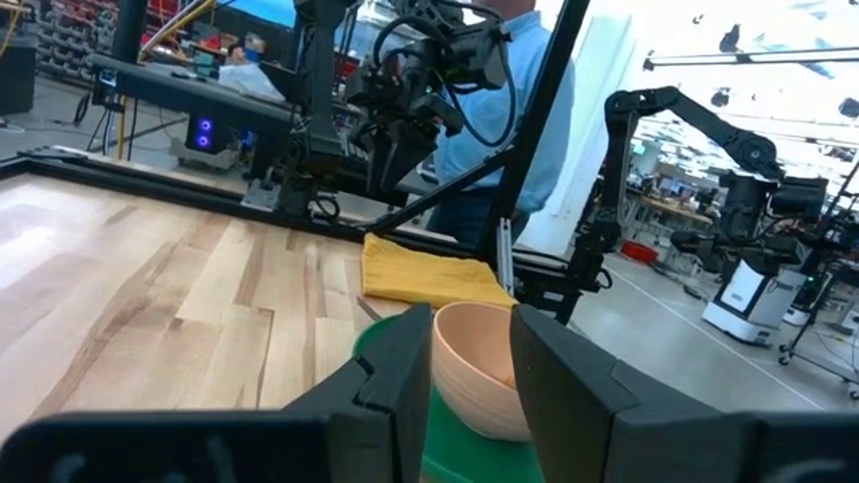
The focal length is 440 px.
> How far vertically does the peach-orange bowl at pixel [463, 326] sit from the gripper's forward line, in the gripper's own frame in centimetres?
15.9 cm down
> Forward distance along the tool axis, fingertips to the peach-orange bowl in centimetres?
27.0 cm
